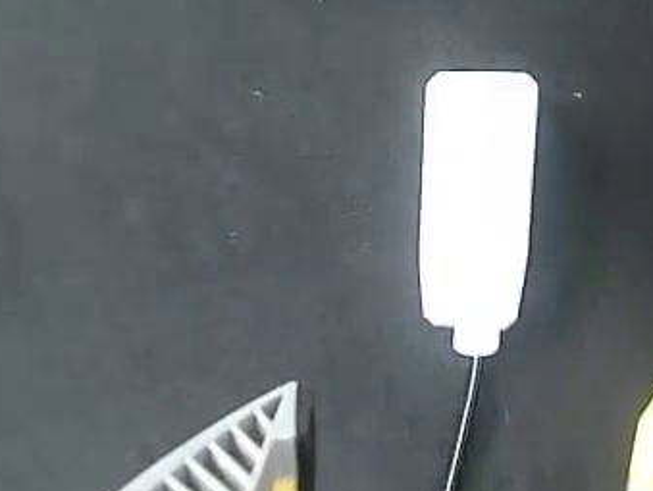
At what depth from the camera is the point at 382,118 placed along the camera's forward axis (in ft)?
0.68

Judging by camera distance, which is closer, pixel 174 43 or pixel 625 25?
pixel 625 25

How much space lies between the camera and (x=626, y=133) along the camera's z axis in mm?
196

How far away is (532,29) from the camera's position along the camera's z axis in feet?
0.66

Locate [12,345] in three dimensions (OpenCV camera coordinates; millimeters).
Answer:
(-79, 25, 223)

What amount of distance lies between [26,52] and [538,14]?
12.6 centimetres

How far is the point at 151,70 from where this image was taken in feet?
0.72

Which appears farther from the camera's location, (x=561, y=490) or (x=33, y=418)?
(x=33, y=418)

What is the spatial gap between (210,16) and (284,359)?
85 mm

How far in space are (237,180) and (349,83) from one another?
0.04 m

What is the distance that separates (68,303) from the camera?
220 millimetres

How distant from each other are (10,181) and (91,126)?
0.03 metres

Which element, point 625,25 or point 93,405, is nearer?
point 625,25

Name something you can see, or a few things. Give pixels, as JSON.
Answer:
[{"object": "white connector", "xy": [476, 199]}]

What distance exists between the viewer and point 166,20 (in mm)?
218

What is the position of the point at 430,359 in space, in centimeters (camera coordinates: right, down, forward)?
(2.4, 2.6, 20.2)

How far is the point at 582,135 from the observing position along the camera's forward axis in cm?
19.8

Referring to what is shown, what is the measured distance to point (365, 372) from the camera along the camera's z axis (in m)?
0.20
